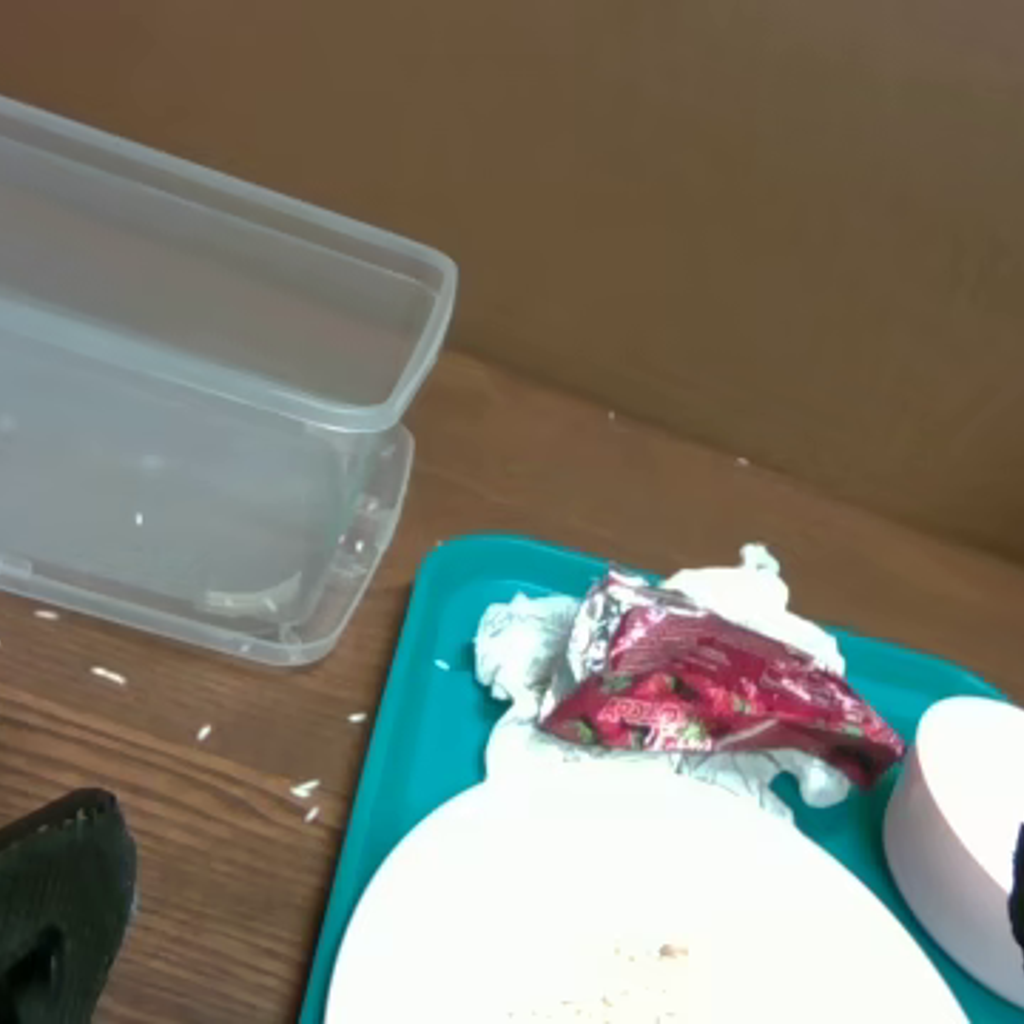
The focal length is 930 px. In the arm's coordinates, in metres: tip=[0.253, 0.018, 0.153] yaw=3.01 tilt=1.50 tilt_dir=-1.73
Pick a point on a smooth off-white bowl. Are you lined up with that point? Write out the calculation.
Smooth off-white bowl: at (994, 766)
Where the gripper would land if it went straight down: below the image
Error right in the image: about 0.203 m
Error up in the image: about 0.177 m
Image right, in the arm's axes = (cos(yaw), sin(yaw)) = (cos(3.01), sin(3.01)) = (-0.991, 0.131)
Image up, in the arm's axes = (-sin(yaw), cos(yaw)) = (-0.131, -0.991)
Move = error right * image right + error up * image up = 0.203 * (-0.991, 0.131) + 0.177 * (-0.131, -0.991) = (-0.224, -0.149) m
Goal = tip + move = (0.253, 0.018) + (-0.224, -0.149) = (0.029, -0.131) m
Distance to move = sqrt((-0.224)^2 + (-0.149)^2) = 0.269 m
Lined up (within 0.02 m)? 0.269 >= 0.02, so no
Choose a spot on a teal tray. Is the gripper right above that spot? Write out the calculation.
Teal tray: at (439, 712)
Where the gripper would land if it went straight down: below the image
Error right in the image: about 0.008 m
Error up in the image: about 0.185 m
Image right, in the arm's axes = (cos(yaw), sin(yaw)) = (cos(3.01), sin(3.01)) = (-0.991, 0.131)
Image up, in the arm's axes = (-sin(yaw), cos(yaw)) = (-0.131, -0.991)
Move = error right * image right + error up * image up = 0.008 * (-0.991, 0.131) + 0.185 * (-0.131, -0.991) = (-0.032, -0.182) m
Goal = tip + move = (0.253, 0.018) + (-0.032, -0.182) = (0.221, -0.164) m
Distance to move = sqrt((-0.032)^2 + (-0.182)^2) = 0.185 m
Lined up (within 0.02 m)? 0.185 >= 0.02, so no
